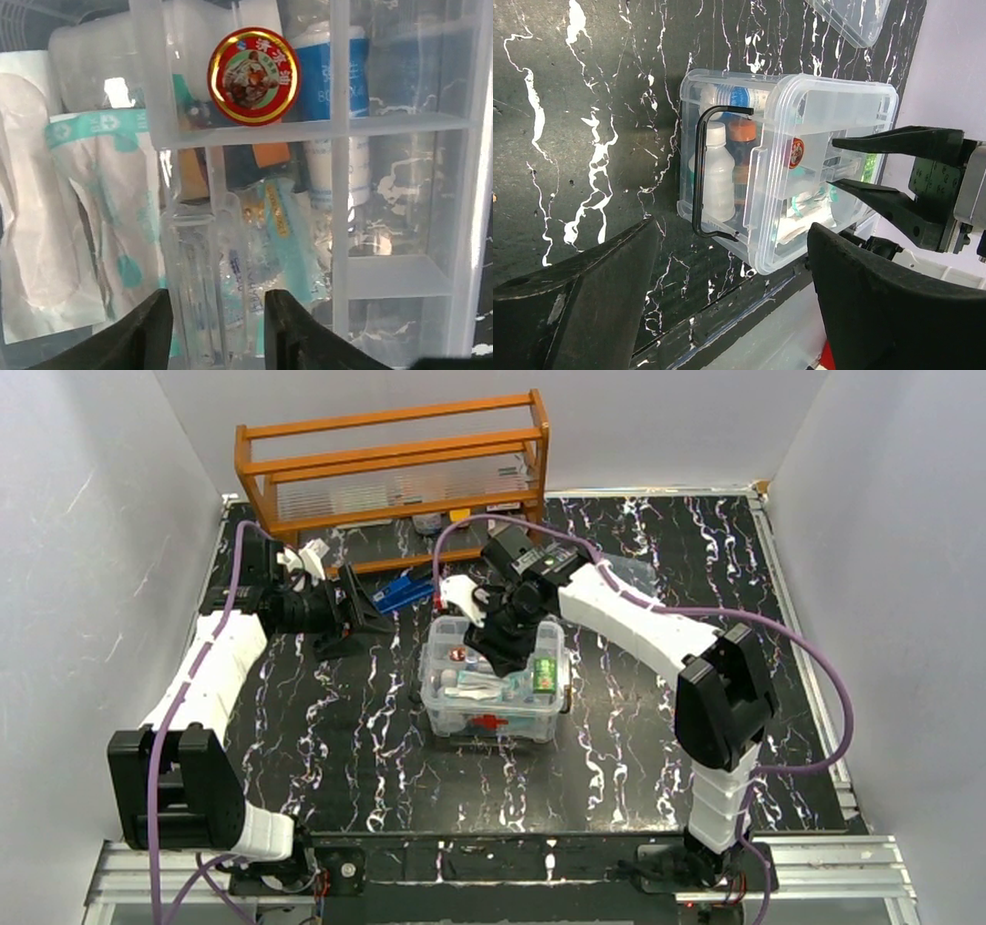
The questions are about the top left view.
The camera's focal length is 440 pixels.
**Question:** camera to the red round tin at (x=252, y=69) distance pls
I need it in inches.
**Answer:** Around 4.6 inches.

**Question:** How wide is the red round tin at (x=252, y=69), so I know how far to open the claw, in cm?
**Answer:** About 2.5 centimeters, judging by the image.

